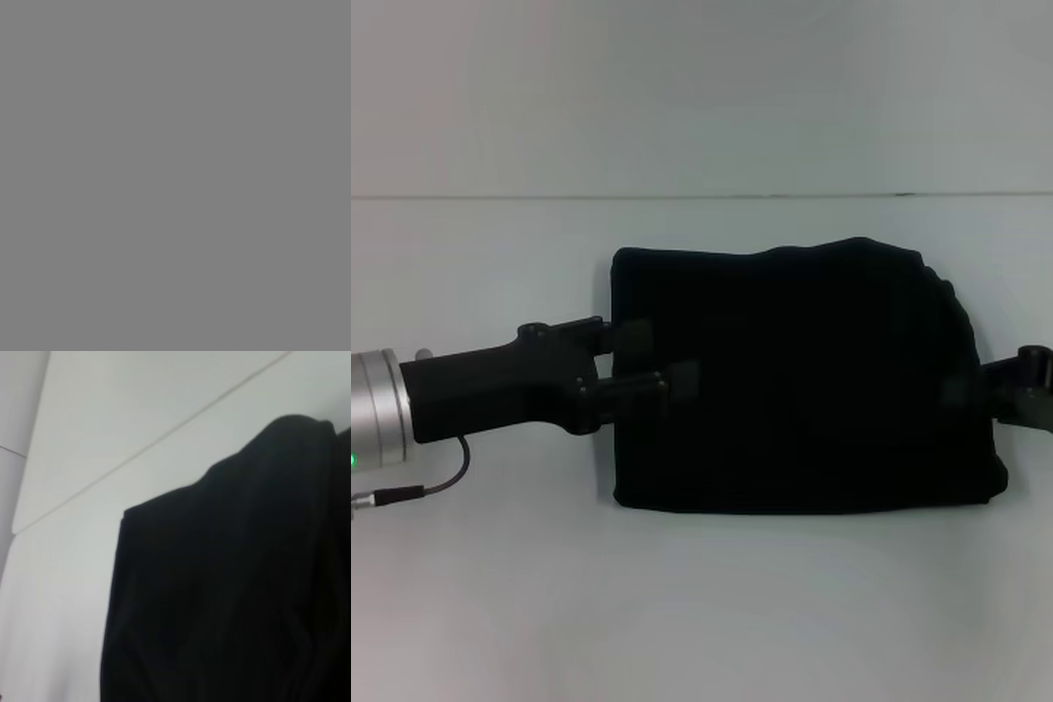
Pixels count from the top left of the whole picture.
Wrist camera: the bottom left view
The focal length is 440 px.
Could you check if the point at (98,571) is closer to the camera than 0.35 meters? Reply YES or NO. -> NO
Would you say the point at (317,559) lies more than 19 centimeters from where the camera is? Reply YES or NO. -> YES
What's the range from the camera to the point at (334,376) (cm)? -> 31.1
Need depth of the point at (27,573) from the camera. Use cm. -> 69.4
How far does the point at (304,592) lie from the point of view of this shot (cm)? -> 26.2
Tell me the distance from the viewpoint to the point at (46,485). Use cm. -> 75.2
